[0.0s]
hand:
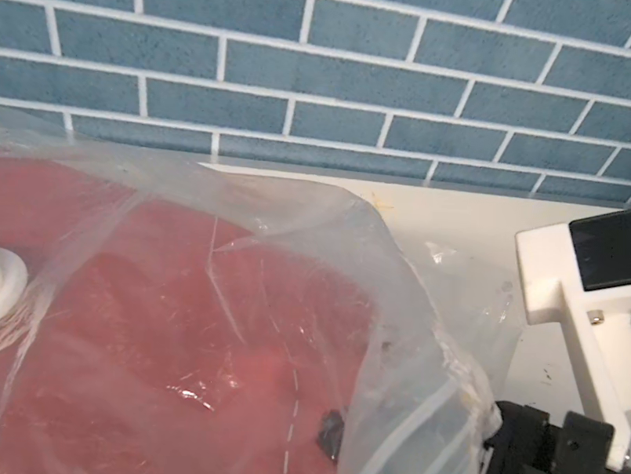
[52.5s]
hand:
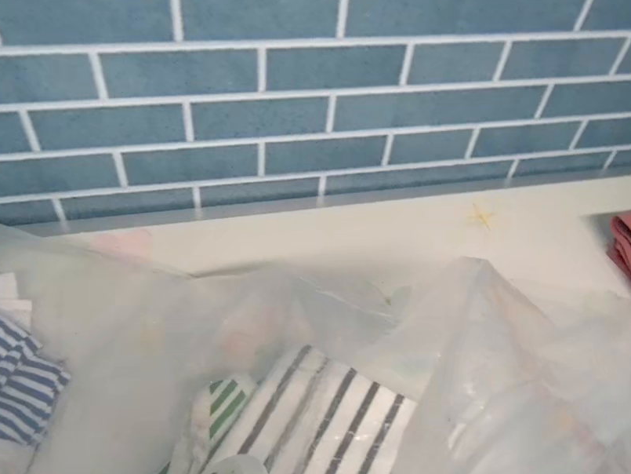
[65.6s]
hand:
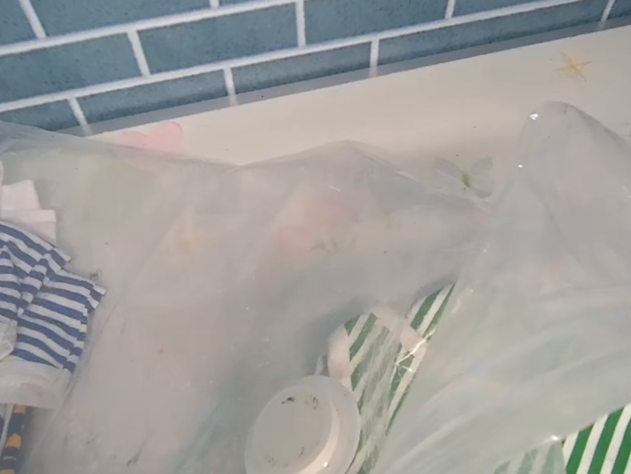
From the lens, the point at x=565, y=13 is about 0.466 metres away.
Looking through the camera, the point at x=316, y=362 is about 0.286 metres away.
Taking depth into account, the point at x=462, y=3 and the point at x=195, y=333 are 0.322 metres apart.
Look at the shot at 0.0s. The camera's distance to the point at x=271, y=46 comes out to 0.433 metres.
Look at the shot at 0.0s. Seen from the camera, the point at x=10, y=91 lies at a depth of 0.437 metres.
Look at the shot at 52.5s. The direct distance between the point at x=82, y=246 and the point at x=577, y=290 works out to 0.423 metres.
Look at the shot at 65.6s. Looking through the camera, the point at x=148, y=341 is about 0.302 metres away.
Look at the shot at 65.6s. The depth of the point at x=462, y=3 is 0.436 metres.
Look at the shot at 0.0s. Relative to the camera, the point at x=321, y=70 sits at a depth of 0.451 metres.
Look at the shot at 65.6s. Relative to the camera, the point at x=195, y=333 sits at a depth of 0.302 metres.
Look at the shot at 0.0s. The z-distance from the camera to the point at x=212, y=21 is 0.414 metres.
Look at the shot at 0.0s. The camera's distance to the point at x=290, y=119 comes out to 0.480 metres.
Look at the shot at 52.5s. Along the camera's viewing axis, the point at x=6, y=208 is 0.464 metres out.
